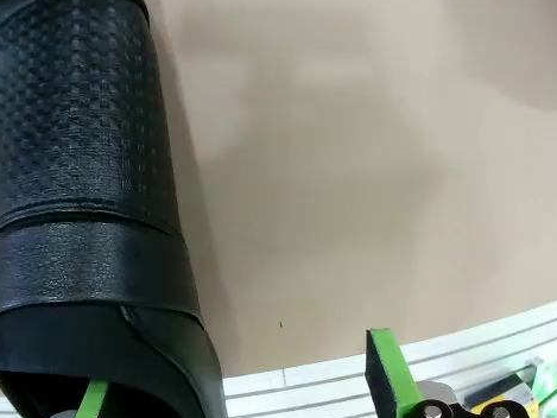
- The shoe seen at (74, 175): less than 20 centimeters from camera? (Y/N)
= Y.
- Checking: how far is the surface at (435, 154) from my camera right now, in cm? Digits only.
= 19.3
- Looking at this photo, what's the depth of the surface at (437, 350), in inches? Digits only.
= 16.0
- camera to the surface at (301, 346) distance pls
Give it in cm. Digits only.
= 22.0
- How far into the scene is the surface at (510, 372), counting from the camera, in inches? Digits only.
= 17.0
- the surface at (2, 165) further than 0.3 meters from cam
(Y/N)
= N.
